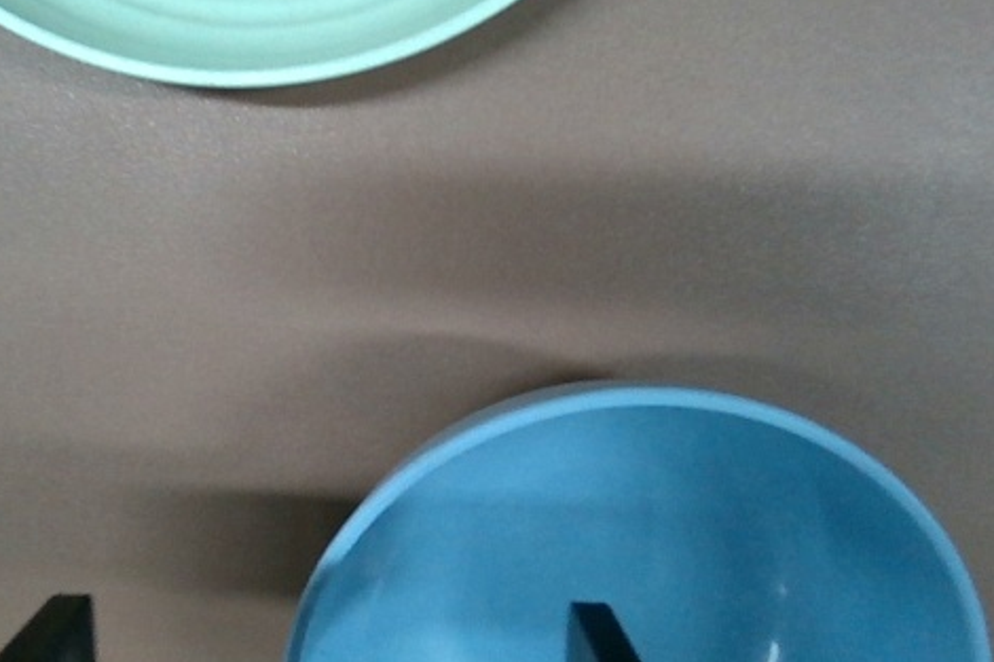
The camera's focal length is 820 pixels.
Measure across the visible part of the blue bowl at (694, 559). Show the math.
Real span ≈ 12.8 cm
Edge pixels: (291, 634), (967, 572)
Span in the image = √((967 - 291)² + (634 - 572)²) = 679 px
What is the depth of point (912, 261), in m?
0.190
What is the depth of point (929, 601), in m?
0.159
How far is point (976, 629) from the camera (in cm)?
15.3
